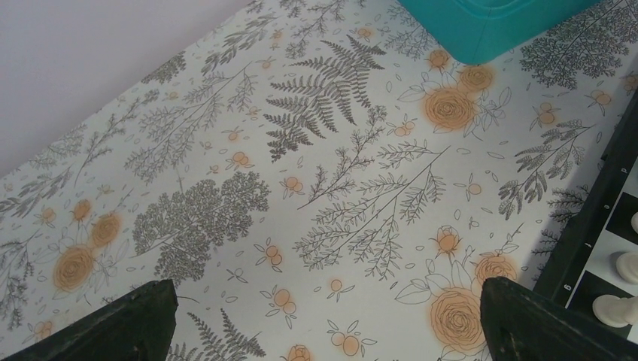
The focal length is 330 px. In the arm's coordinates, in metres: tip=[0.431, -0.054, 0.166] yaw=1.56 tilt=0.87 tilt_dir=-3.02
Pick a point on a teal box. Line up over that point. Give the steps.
Teal box: pixel (477, 28)
Where the gripper would land: (362, 314)
Offset right in the image ≈ 0.110 m
Offset up in the image ≈ 0.213 m
Image right, in the arm's axes = (cos(yaw), sin(yaw)) = (cos(1.56), sin(1.56)) = (0.011, 1.000)
Image up, in the arm's axes = (-sin(yaw), cos(yaw)) = (-1.000, 0.011)
Move = offset right × image right + offset up × image up = 0.110 × (0.011, 1.000) + 0.213 × (-1.000, 0.011) = (-0.212, 0.112) m
Target = tip + move = (0.431, -0.054) + (-0.212, 0.112) = (0.219, 0.058) m
Length of the move = √((-0.212)² + 0.112²) = 0.240 m
Lined up before the move (within 0.02 m)? 0.240 ≥ 0.02, so no
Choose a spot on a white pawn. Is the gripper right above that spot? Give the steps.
White pawn: pixel (615, 310)
Where the gripper would land: (362, 314)
Offset right in the image ≈ 0.149 m
Offset up in the image ≈ 0.000 m
Image right, in the arm's axes = (cos(yaw), sin(yaw)) = (cos(1.56), sin(1.56)) = (0.011, 1.000)
Image up, in the arm's axes = (-sin(yaw), cos(yaw)) = (-1.000, 0.011)
Move = offset right × image right + offset up × image up = 0.149 × (0.011, 1.000) + 0.000 × (-1.000, 0.011) = (0.002, 0.149) m
Target = tip + move = (0.431, -0.054) + (0.002, 0.149) = (0.433, 0.095) m
Length of the move = √(0.002² + 0.149²) = 0.149 m
Lined up (within 0.02 m)? 0.149 ≥ 0.02, so no
